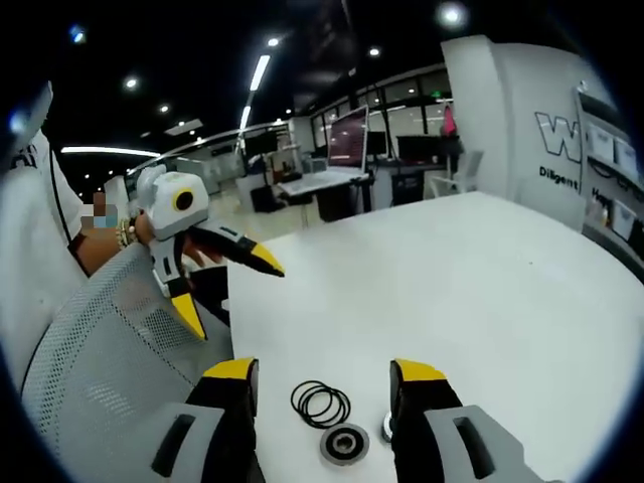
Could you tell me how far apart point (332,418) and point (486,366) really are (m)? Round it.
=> About 0.18 meters.
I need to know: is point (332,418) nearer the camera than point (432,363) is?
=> Yes.
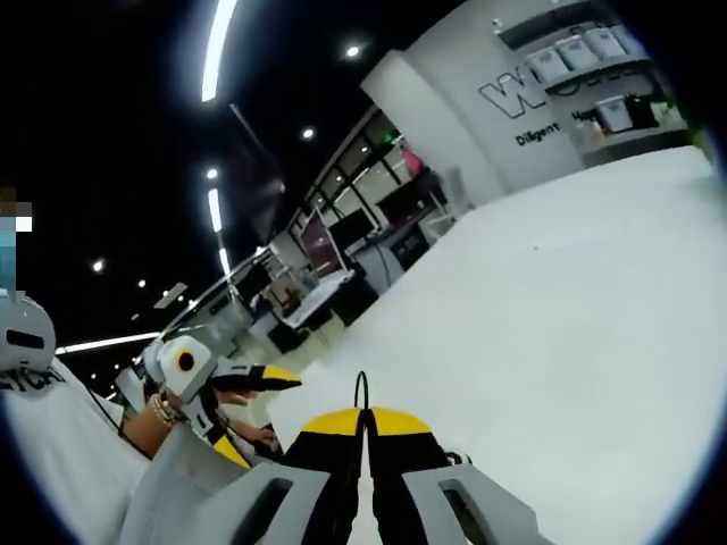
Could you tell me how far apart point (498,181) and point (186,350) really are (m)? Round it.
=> About 2.39 meters.
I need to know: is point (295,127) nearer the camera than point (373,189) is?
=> Yes.
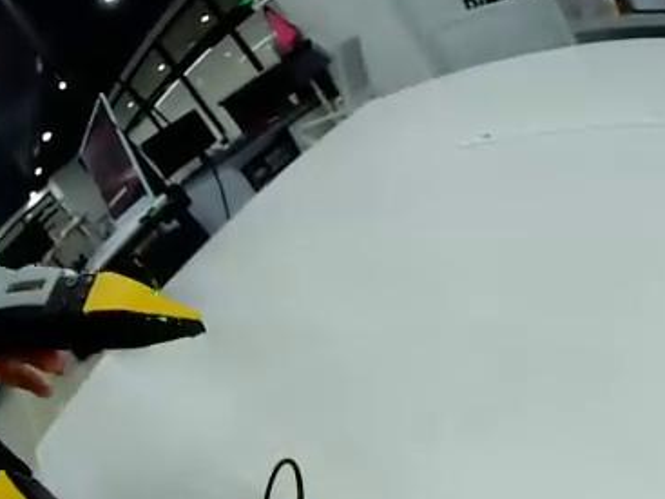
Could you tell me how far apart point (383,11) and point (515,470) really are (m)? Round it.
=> About 2.27 meters.
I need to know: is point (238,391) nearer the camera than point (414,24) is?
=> Yes.
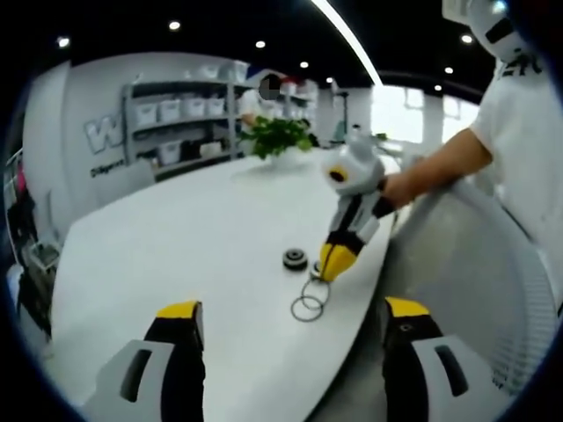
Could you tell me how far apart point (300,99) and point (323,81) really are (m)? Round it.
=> About 1.55 meters.
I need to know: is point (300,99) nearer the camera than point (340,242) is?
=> No.
